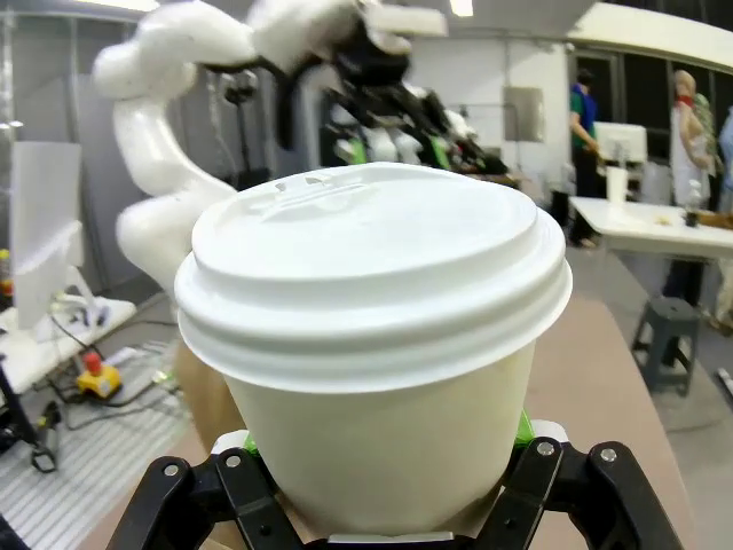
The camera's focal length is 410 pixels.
The spot at pixel column 381, row 91 is at a depth of 42.0 cm.
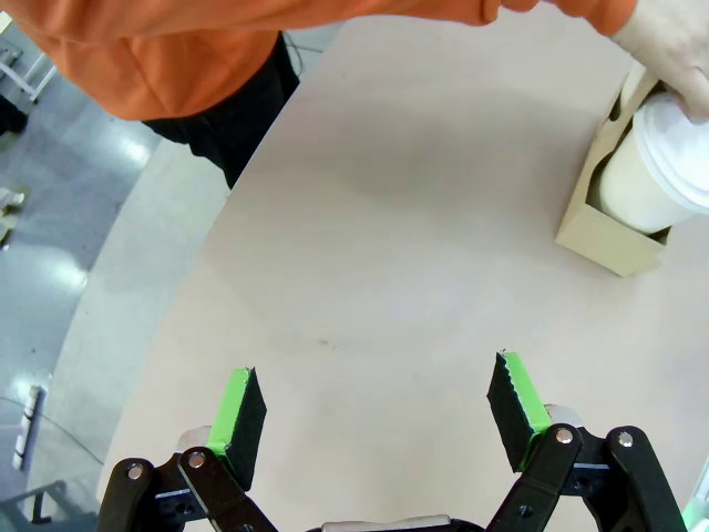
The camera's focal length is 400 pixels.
The spot at pixel column 136, row 456 is at a depth of 38.0 cm.
